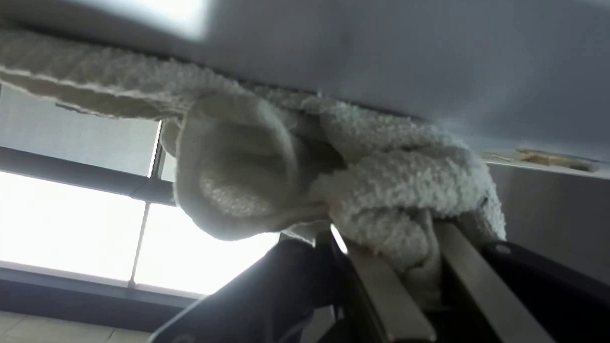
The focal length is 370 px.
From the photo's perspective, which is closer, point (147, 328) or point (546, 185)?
point (546, 185)

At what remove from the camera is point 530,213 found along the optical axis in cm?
210.5

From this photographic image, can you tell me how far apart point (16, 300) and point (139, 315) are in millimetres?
985

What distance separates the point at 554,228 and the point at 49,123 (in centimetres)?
385.2

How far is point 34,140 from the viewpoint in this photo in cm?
316.5

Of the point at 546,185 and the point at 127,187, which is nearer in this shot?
the point at 546,185

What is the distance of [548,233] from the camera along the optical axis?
2.10 metres

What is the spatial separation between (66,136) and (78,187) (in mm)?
596

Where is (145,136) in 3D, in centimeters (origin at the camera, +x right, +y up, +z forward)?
(-141.1, 31.3, 324.4)

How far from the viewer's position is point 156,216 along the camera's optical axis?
318.5 cm

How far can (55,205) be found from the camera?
2997 mm

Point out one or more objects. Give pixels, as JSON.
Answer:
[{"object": "towel", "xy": [411, 177]}]

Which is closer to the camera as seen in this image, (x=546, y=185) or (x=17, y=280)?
(x=546, y=185)

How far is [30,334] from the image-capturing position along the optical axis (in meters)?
2.86

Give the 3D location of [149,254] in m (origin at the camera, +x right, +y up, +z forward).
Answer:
(-1.372, -0.737, 3.239)

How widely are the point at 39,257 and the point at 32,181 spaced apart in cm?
67.5

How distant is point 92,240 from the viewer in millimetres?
3114

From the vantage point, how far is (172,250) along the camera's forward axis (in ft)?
10.66
